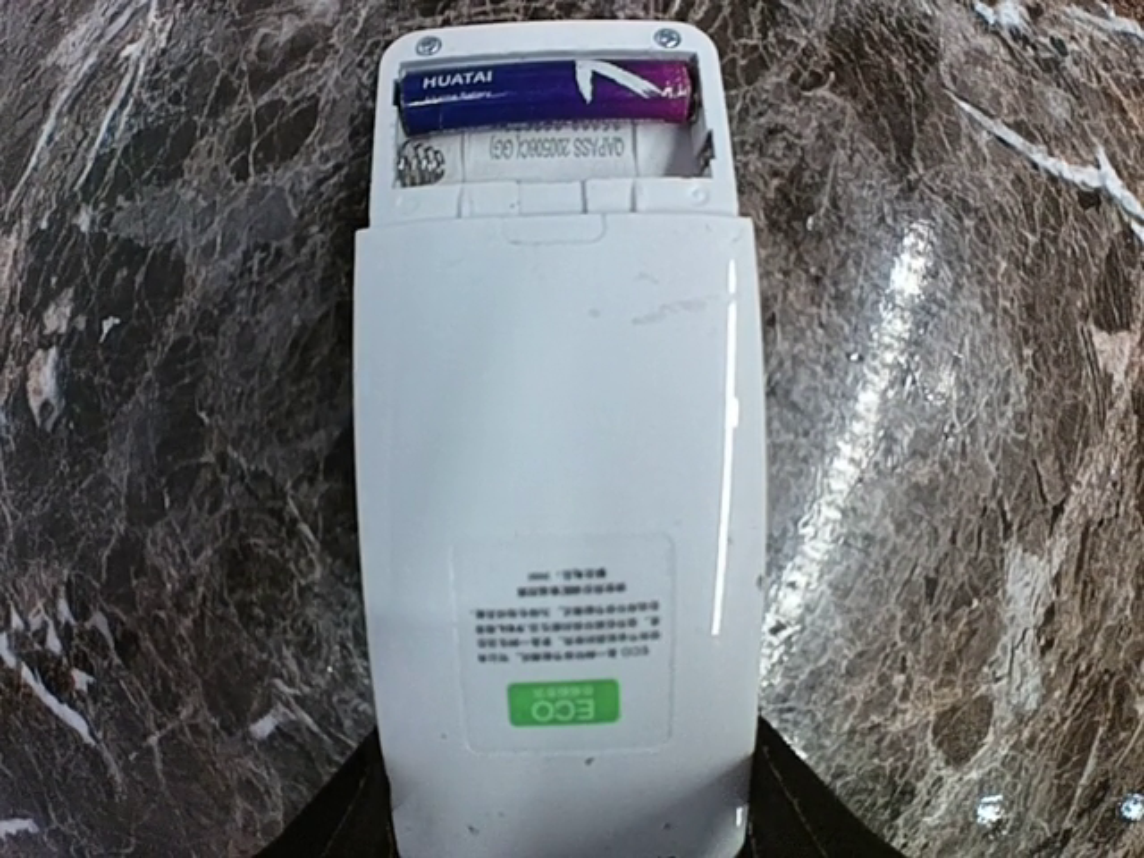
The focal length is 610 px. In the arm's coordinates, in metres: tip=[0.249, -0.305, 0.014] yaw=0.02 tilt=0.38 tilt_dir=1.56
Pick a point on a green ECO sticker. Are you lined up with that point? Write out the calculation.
Green ECO sticker: pixel (538, 705)
Where the gripper would land: (571, 756)
Gap right in the picture ~ -0.005 m
Gap up in the picture ~ 0.018 m
Picture right, in the arm's axes = (cos(yaw), sin(yaw)) = (cos(0.02), sin(0.02)) = (1.000, 0.020)
Picture up, in the arm's axes = (-sin(yaw), cos(yaw)) = (-0.020, 1.000)
Move = gap right * picture right + gap up * picture up = -0.005 * (1.000, 0.020) + 0.018 * (-0.020, 1.000) = (-0.005, 0.018) m
Goal = tip + move = (0.249, -0.305) + (-0.005, 0.018) = (0.244, -0.287) m
Distance to move = sqrt((-0.005)**2 + 0.018**2) = 0.019 m
Lined up (within 0.02 m)? 0.019 < 0.02, so yes
